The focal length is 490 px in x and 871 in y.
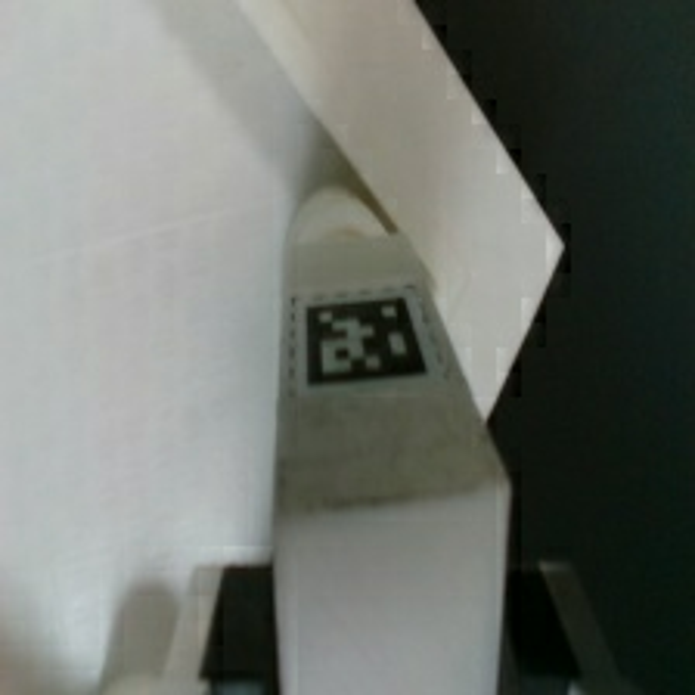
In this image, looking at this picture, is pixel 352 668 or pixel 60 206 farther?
pixel 60 206

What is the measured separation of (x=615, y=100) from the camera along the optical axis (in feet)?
0.543

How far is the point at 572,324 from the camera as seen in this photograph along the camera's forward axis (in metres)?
0.175

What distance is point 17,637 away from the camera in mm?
160

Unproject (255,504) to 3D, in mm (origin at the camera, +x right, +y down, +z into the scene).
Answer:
(-32, 31, 164)

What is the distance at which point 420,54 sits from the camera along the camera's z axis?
0.125m

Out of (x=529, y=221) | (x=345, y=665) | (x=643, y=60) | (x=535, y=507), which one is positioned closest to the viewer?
(x=345, y=665)

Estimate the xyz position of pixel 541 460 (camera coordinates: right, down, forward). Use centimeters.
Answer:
(7.0, 2.5, 18.2)

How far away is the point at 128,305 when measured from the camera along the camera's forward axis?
14.9cm

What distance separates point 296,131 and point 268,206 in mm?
15

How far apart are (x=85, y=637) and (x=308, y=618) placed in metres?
0.134

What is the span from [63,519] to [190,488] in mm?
39

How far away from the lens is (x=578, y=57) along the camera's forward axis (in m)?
0.161

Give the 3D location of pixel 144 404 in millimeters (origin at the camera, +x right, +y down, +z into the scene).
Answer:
(-65, 11, 154)

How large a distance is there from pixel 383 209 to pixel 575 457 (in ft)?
0.330

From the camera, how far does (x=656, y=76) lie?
166 millimetres

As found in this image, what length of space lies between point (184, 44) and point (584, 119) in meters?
0.128

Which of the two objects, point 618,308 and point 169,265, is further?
point 618,308

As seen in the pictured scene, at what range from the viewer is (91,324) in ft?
0.487

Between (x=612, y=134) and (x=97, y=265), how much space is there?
6.59 inches

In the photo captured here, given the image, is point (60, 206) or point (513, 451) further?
point (513, 451)

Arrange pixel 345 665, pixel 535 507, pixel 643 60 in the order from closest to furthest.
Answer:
pixel 345 665, pixel 643 60, pixel 535 507

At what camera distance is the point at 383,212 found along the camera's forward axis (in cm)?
13.5
